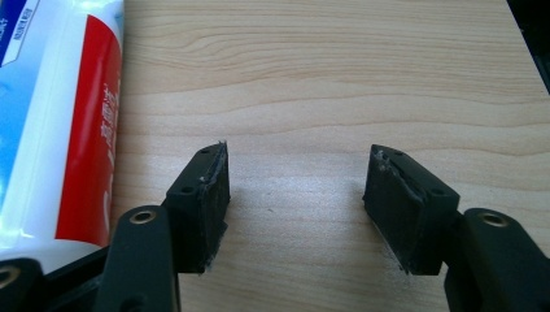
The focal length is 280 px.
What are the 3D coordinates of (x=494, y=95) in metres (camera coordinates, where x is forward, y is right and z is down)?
(0.135, 0.107, -0.030)

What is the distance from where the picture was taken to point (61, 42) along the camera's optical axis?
0.112 meters

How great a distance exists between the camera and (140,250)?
0.182ft

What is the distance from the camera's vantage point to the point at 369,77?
141 mm

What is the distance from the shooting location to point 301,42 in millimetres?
153

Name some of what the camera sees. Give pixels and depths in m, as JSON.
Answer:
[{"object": "toothpaste tube", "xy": [56, 122], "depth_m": 0.091}]

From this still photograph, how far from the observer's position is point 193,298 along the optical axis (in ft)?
0.310

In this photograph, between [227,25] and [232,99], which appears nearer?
[232,99]

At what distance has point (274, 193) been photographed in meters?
0.112

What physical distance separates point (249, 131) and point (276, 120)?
0.045ft

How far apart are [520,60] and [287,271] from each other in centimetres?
16.0

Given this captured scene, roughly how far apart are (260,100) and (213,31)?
0.058 m

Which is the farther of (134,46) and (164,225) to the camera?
(134,46)

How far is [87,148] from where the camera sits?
0.304 ft

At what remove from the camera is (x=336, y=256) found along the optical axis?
0.331 ft

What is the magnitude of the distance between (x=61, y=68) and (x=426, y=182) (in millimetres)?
129

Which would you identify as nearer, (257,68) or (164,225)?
(164,225)

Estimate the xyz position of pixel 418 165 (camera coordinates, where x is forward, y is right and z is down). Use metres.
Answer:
(0.080, 0.041, 0.003)
